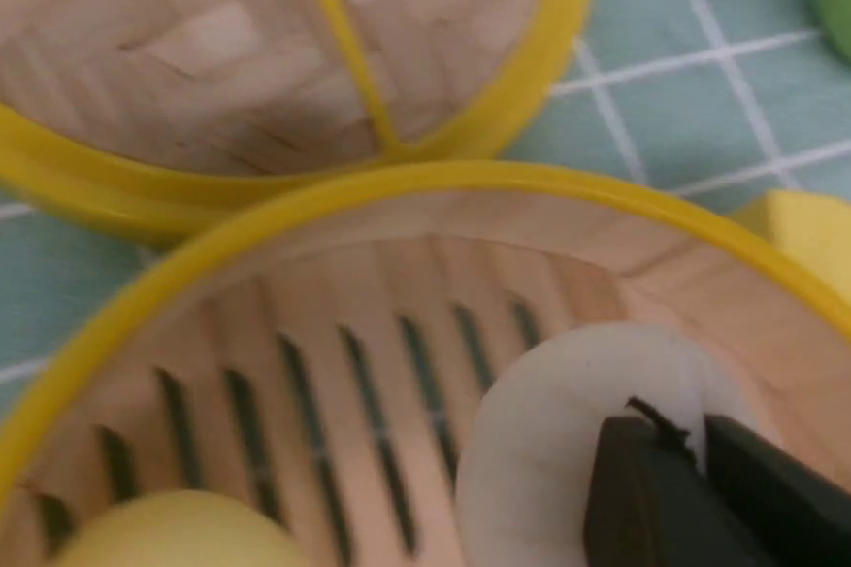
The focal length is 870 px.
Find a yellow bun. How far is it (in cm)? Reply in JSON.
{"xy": [180, 549], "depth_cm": 14.5}
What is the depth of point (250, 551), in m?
0.15
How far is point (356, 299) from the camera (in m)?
0.20
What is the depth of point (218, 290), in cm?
19.4
